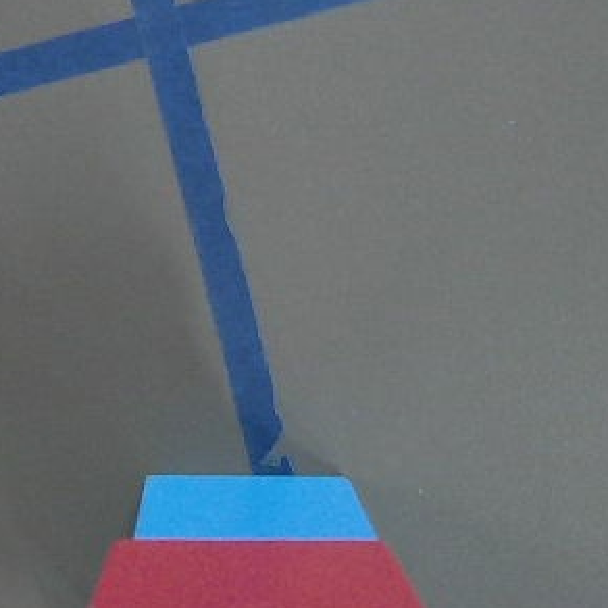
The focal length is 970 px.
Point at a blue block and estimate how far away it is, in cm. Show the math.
Position in the image: (313, 513)
Edges: (140, 508), (361, 508)
Size in the image = 361 - 140 = 221 px
Actual size ≈ 4.7 cm
Depth = focal length · actual size / size in the image = 970 · 4.7 / 221 = 20.6 cm
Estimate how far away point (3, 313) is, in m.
0.23
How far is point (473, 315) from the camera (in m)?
0.23
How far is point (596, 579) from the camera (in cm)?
23.5
